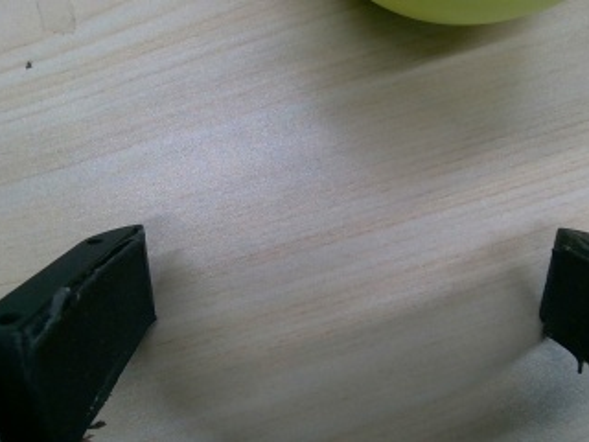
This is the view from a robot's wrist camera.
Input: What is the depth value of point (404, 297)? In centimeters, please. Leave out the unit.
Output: 9.8
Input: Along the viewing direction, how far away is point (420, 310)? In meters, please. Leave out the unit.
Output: 0.097
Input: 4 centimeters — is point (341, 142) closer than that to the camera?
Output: nope
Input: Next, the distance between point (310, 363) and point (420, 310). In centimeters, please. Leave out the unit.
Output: 3.0
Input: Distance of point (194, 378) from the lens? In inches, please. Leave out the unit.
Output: 3.8
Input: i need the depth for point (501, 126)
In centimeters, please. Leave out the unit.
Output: 10.5
